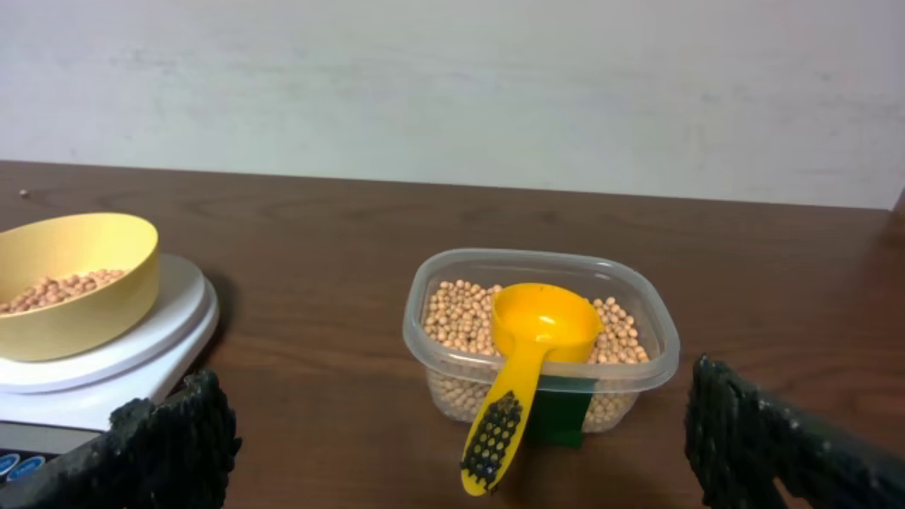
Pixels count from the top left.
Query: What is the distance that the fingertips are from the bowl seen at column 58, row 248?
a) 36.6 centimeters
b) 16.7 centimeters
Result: a) 36.6 centimeters
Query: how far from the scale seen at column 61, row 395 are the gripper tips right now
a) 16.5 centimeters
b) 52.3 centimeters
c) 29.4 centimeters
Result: c) 29.4 centimeters
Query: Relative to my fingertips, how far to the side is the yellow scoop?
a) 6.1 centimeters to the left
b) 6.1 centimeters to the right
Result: b) 6.1 centimeters to the right
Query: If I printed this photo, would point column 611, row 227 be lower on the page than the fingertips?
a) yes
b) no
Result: b) no
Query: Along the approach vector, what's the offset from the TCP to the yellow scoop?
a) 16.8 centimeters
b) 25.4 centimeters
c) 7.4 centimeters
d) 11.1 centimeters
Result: a) 16.8 centimeters
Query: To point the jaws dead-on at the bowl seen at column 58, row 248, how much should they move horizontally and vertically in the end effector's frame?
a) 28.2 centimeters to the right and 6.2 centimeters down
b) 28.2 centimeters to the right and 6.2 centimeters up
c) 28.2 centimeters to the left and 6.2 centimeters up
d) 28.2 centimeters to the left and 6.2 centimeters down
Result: d) 28.2 centimeters to the left and 6.2 centimeters down
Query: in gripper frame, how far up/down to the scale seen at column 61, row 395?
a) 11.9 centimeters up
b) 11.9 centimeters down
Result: b) 11.9 centimeters down
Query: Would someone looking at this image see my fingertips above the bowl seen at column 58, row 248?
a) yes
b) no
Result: b) no
